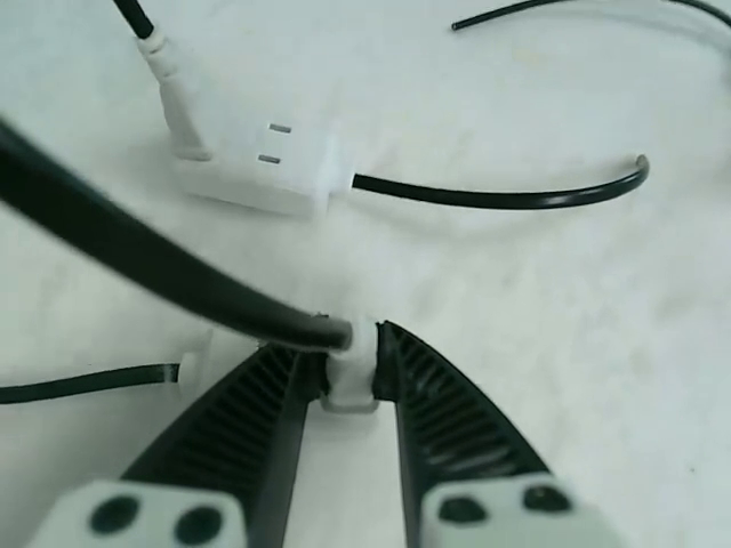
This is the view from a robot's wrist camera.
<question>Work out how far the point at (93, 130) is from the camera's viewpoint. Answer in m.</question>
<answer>Maybe 0.161 m.</answer>
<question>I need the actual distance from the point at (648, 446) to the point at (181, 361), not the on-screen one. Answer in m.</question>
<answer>Around 0.130 m.</answer>
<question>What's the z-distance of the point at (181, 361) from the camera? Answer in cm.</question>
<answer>Maybe 14.1 cm.</answer>
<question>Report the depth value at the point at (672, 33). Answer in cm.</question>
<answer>19.1 cm.</answer>
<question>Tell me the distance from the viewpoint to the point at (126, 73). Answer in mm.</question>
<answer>Estimated at 169 mm.</answer>
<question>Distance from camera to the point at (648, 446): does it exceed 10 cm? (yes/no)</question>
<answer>yes</answer>
